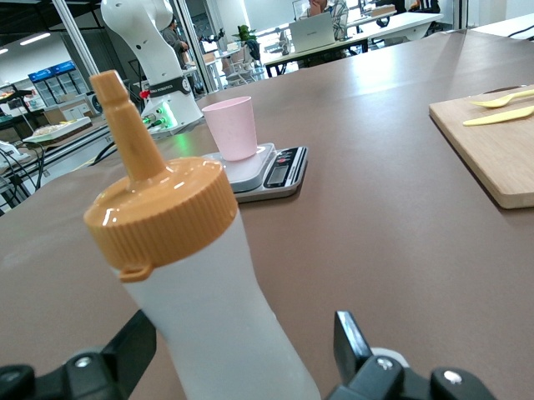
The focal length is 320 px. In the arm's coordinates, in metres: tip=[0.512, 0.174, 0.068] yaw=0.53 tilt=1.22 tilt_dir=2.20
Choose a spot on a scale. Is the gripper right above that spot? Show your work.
Scale: at (271, 174)
Where the gripper would land: (247, 318)
Gap right in the image ~ 0.004 m
Gap up in the image ~ 0.305 m
Image right, in the arm's axes = (cos(yaw), sin(yaw)) = (cos(0.53), sin(0.53)) = (0.863, 0.506)
Image up, in the arm's axes = (-sin(yaw), cos(yaw)) = (-0.506, 0.863)
Move = gap right * image right + gap up * image up = 0.004 * (0.863, 0.506) + 0.305 * (-0.506, 0.863) = (-0.151, 0.265) m
Target = tip + move = (0.512, 0.174) + (-0.151, 0.265) = (0.361, 0.439) m
Distance to move = sqrt((-0.151)**2 + 0.265**2) = 0.305 m
Lined up (within 0.02 m)? 0.305 >= 0.02, so no
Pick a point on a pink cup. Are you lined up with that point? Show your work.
Pink cup: at (229, 117)
Where the gripper would land: (247, 318)
Gap right in the image ~ -0.033 m
Gap up in the image ~ 0.339 m
Image right, in the arm's axes = (cos(yaw), sin(yaw)) = (cos(0.53), sin(0.53)) = (0.863, 0.506)
Image up, in the arm's axes = (-sin(yaw), cos(yaw)) = (-0.506, 0.863)
Move = gap right * image right + gap up * image up = -0.033 * (0.863, 0.506) + 0.339 * (-0.506, 0.863) = (-0.200, 0.276) m
Target = tip + move = (0.512, 0.174) + (-0.200, 0.276) = (0.312, 0.450) m
Distance to move = sqrt((-0.200)**2 + 0.276**2) = 0.341 m
Lined up (within 0.02 m)? 0.341 >= 0.02, so no
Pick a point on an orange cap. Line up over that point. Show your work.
Orange cap: at (158, 216)
Where the gripper would land: (247, 318)
Gap right in the image ~ 0.001 m
Gap up in the image ~ -0.036 m (measured parallel to the ground, though from here the point appears above the landing spot)
Image right, in the arm's axes = (cos(yaw), sin(yaw)) = (cos(0.53), sin(0.53)) = (0.863, 0.506)
Image up, in the arm's axes = (-sin(yaw), cos(yaw)) = (-0.506, 0.863)
Move = gap right * image right + gap up * image up = 0.001 * (0.863, 0.506) + (-0.036) * (-0.506, 0.863) = (0.019, -0.031) m
Target = tip + move = (0.512, 0.174) + (0.019, -0.031) = (0.531, 0.143) m
Distance to move = sqrt(0.019**2 + (-0.031)**2) = 0.036 m
Already lined up (within 0.02 m)? 0.036 >= 0.02, so no
